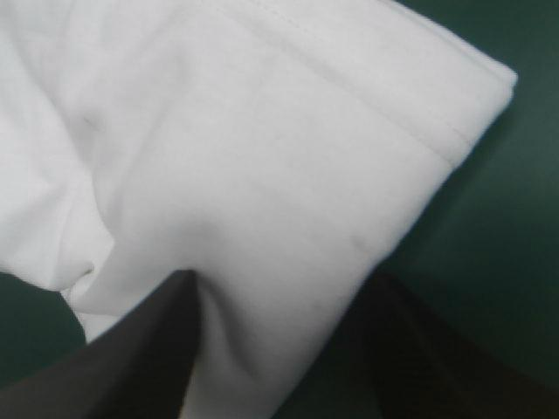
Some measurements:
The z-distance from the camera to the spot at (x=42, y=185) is 15 cm.
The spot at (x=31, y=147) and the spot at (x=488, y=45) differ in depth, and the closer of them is the spot at (x=488, y=45).
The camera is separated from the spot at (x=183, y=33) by 13 cm.
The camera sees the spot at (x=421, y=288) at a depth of 12 cm.
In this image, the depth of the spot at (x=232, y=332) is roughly 12 cm.
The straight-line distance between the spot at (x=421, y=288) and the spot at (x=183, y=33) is 10 cm.
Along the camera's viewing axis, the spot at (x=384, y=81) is 11 cm out.
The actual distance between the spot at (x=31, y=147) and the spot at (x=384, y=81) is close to 13 cm.
